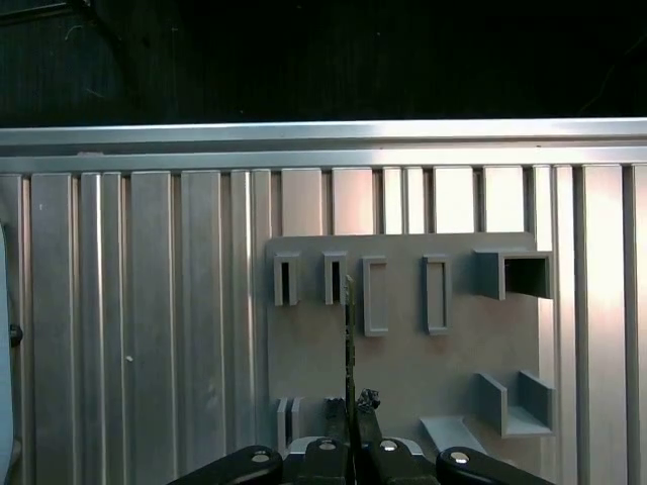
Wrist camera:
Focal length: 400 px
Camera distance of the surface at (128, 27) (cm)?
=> 111.2 cm.
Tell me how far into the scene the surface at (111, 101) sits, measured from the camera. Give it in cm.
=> Maybe 111.3 cm.
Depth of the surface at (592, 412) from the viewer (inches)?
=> The camera is 12.3 in from the surface at (592, 412).
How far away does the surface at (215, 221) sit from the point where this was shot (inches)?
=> Looks like 12.3 in.
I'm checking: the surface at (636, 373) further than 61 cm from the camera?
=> No
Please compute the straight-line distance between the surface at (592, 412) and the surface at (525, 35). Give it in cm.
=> Estimated: 112.6 cm.
